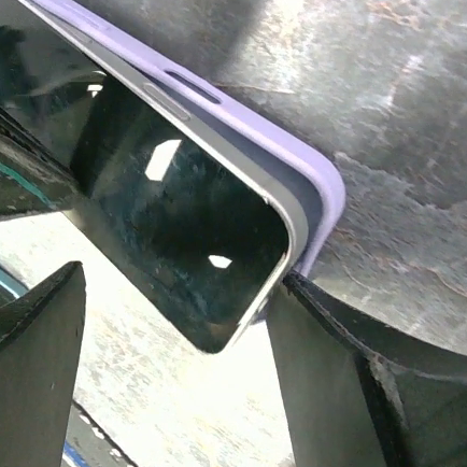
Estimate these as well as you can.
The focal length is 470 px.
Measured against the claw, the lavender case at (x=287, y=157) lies right.
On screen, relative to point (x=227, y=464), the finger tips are higher.
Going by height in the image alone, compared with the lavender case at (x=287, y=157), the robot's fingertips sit lower.
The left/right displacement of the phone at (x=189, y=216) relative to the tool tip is 0.4 centimeters to the right.
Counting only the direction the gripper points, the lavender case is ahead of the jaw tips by 0.7 centimeters.
